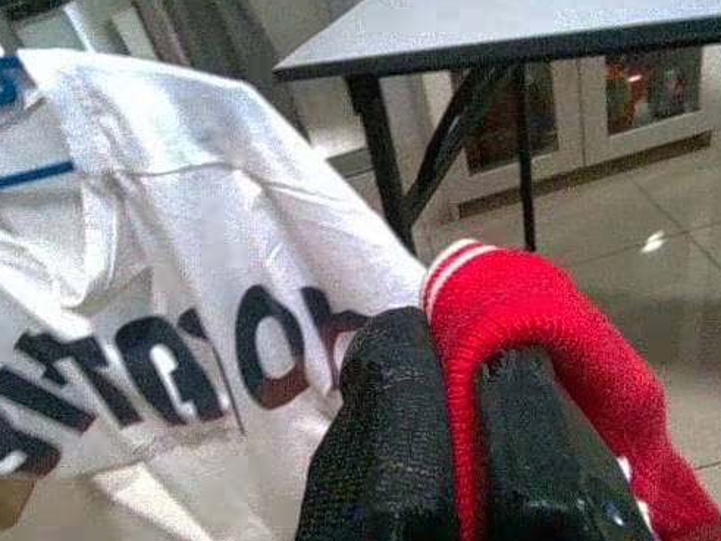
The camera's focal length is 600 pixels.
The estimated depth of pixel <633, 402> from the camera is 83 millimetres.
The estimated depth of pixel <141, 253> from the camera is 456 millimetres.
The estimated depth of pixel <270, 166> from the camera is 398 millimetres.
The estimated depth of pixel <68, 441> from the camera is 574 millimetres.
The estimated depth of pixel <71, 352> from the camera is 511 millimetres.
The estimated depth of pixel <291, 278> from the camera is 450 millimetres.
